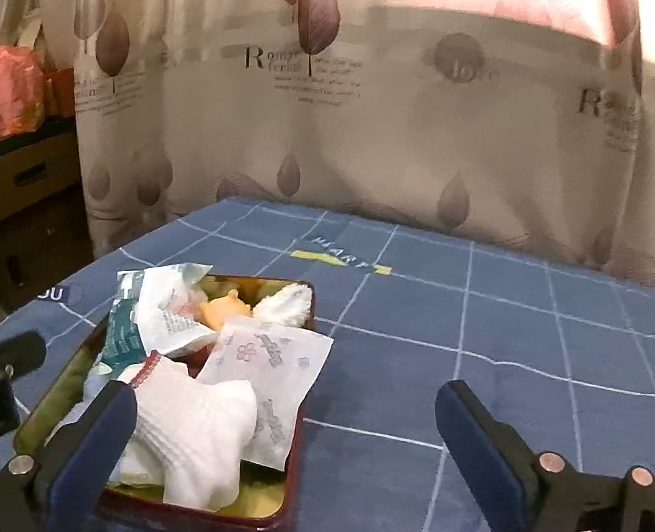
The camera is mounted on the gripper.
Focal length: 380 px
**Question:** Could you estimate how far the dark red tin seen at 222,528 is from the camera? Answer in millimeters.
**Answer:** 147

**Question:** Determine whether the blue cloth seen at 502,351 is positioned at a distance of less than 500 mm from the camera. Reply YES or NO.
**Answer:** YES.

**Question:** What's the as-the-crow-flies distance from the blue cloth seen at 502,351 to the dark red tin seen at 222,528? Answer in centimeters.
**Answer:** 30.1

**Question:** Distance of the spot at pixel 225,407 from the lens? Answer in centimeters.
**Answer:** 19.8

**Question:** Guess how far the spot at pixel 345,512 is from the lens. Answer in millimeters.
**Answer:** 193

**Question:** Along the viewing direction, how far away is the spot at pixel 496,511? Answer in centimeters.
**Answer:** 6.6

